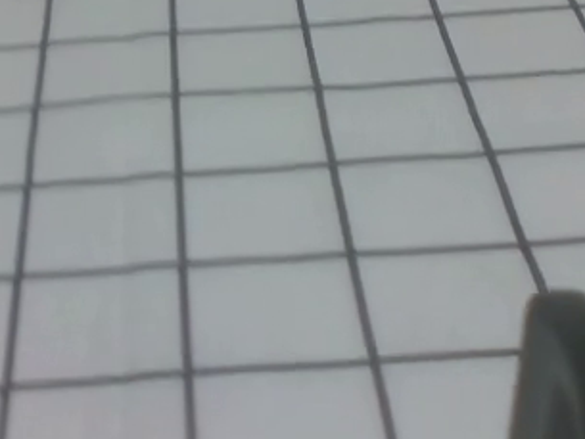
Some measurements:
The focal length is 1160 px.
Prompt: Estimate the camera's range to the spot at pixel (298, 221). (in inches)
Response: About 13.3 in.

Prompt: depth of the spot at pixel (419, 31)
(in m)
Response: About 0.406 m.

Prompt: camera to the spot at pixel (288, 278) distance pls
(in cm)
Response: About 32.1 cm.

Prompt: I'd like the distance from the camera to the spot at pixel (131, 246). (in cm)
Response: About 33.0 cm.

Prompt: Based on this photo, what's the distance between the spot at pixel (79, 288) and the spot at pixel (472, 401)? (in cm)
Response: About 10.8 cm.

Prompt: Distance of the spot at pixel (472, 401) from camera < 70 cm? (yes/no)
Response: Yes.

